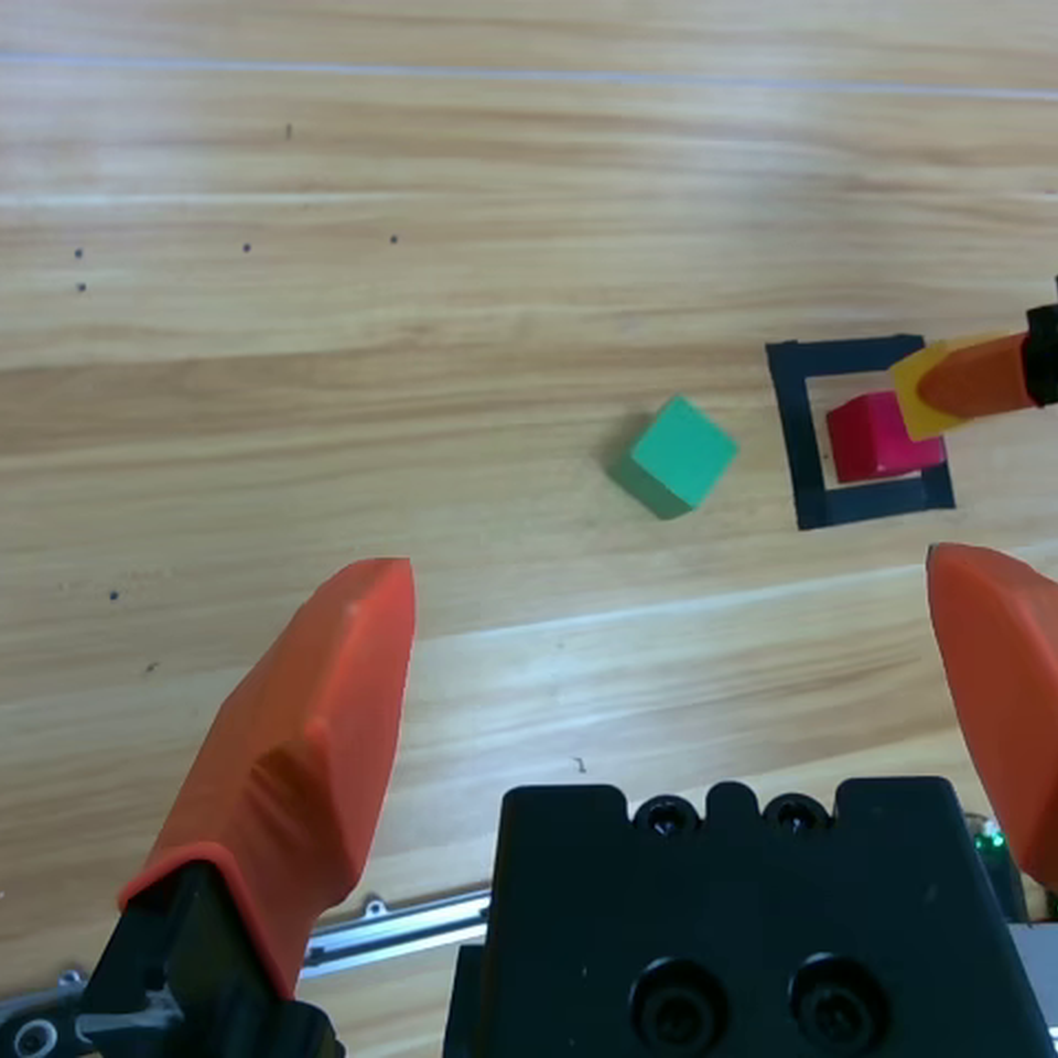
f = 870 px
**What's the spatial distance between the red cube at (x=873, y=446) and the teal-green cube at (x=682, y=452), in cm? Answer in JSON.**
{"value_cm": 10.5}

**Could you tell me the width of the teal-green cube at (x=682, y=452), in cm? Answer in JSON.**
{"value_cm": 5.1}

